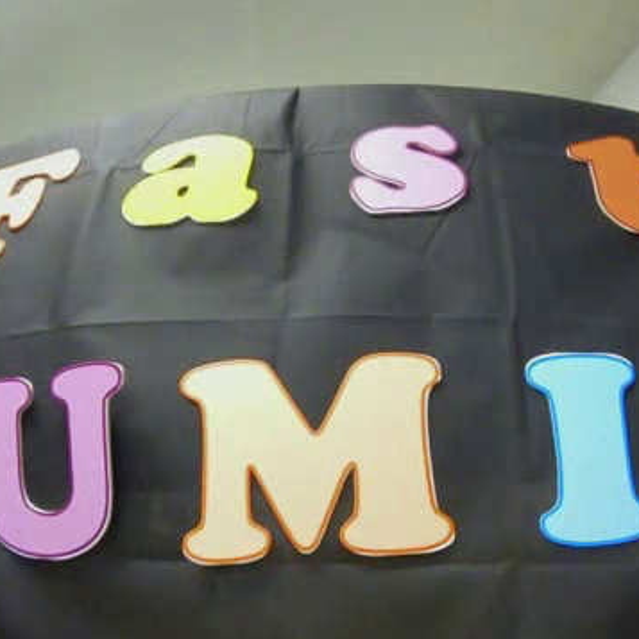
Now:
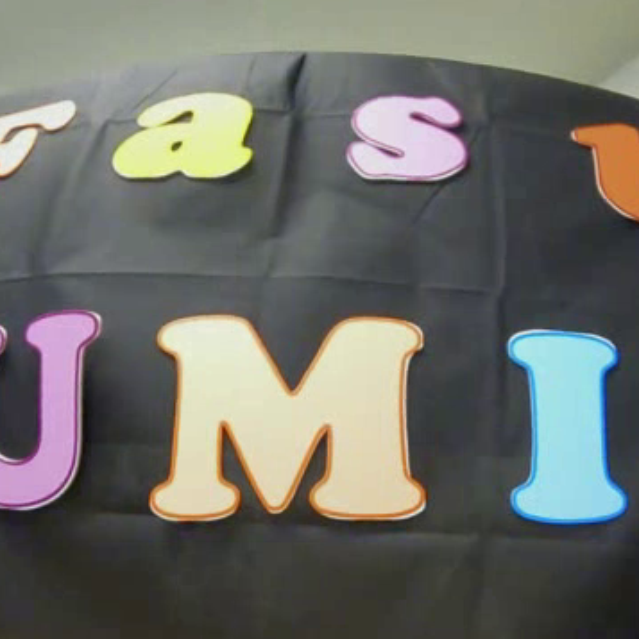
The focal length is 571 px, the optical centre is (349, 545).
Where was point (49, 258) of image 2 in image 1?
[69, 310]
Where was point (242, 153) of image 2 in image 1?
[247, 195]
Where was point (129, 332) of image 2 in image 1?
[152, 380]
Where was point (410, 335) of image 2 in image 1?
[428, 368]
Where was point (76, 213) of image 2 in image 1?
[91, 264]
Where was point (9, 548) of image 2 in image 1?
[48, 597]
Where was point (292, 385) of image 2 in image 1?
[315, 425]
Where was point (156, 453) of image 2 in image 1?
[186, 500]
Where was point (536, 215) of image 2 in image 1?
[540, 237]
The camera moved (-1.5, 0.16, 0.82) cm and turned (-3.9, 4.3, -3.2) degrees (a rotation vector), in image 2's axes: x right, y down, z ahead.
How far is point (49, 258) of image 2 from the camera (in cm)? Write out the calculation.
In image 1: (69, 310)
Lens distortion: too large to triangulate
Estimated depth: about 70.5 cm
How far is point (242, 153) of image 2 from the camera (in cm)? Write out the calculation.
In image 1: (247, 195)
Lens distortion: too large to triangulate
Estimated depth: about 73.7 cm
